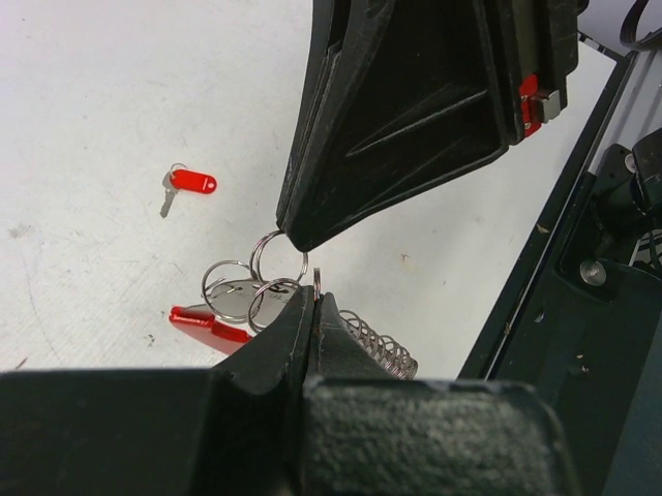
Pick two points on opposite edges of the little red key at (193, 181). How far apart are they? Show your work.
Physical size ≈ 4.8 cm
Edge pixels: (170, 177), (216, 185)
Size in the image = √((216 − 170)² + (185 − 177)²) = 47 px
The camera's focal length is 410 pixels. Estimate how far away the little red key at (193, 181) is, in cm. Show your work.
Depth = focal length × physical size ÷ size in the image = 410 × 4.8 ÷ 47 = 41.9 cm
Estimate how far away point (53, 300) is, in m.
0.381
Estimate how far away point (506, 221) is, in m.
0.459
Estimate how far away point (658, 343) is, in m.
0.433
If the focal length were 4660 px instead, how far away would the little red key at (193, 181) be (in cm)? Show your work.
Depth = focal length × physical size ÷ size in the image = 4660 × 4.8 ÷ 47 = 475.9 cm
